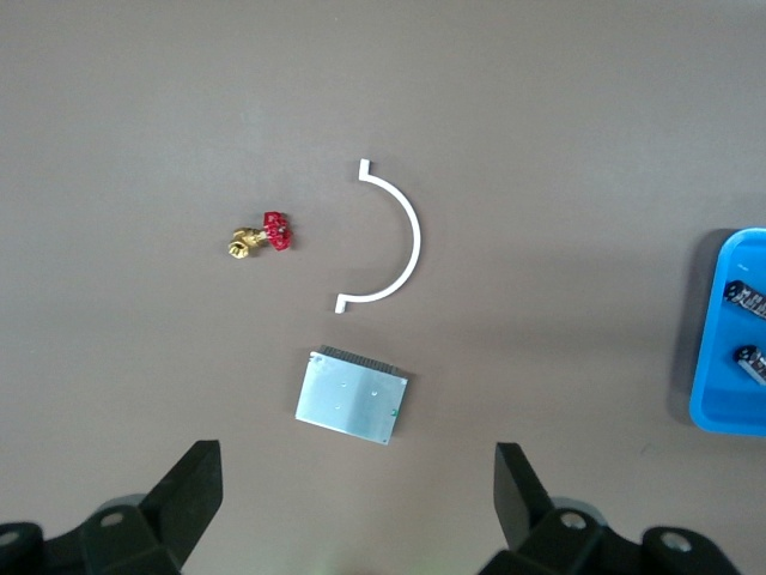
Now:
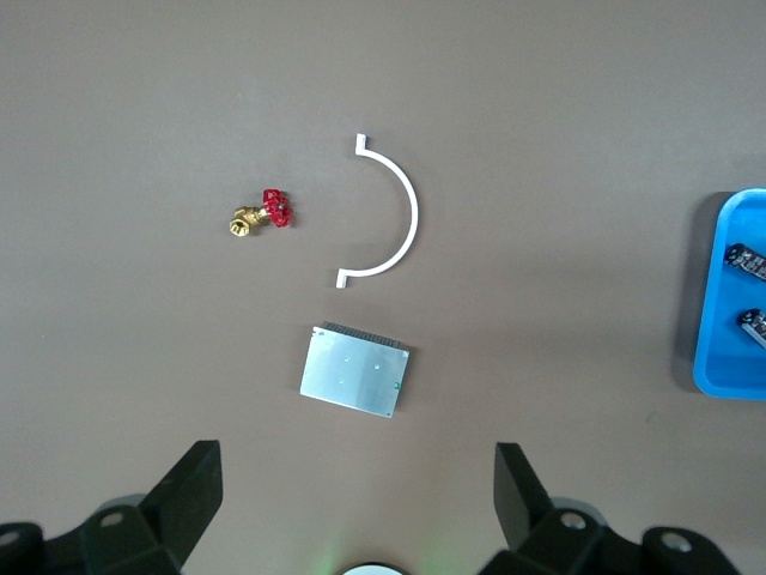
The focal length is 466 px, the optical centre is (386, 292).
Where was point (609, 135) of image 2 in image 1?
[614, 169]
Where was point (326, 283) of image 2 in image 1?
[324, 307]
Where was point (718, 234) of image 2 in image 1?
[719, 270]
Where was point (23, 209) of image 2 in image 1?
[15, 222]
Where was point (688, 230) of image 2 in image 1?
[689, 265]
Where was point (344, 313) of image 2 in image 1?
[342, 337]
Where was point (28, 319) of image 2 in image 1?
[17, 334]
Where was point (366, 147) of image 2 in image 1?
[370, 173]
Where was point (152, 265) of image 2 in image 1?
[147, 283]
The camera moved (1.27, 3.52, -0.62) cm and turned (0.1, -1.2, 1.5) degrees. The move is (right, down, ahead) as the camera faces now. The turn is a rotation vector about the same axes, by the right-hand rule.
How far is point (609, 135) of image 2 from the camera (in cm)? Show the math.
Match in image 1: (614, 169)
Lens distortion: small
Corrected for the turn = (614, 169) rotated by (-0.1, 1.2, -1.5) degrees = (623, 162)
Shift in y = 162 - 135 = 27 px
Pixels from centre = 162 - 292 = -130 px
Depth = (focal length * move down - pixels from centre * move ahead) / shift = (466 * 3.52 - (-130) * (-0.62)) / 27 = (1640.32 - 80.6) / 27 = 1559.72 / 27 = 57.8 cm
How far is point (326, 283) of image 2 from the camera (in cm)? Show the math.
Match in image 1: (324, 307)
Lens distortion: small
Corrected for the turn = (324, 307) rotated by (-0.1, 1.2, -1.5) degrees = (334, 309)
Shift in y = 309 - 283 = 26 px
Pixels from centre = 309 - 292 = 17 px
Depth = (focal length * move down - pixels from centre * move ahead) / shift = (466 * 3.52 - 17 * (-0.62)) / 26 = (1640.32 - (-10.54)) / 26 = 1650.86 / 26 = 63.5 cm
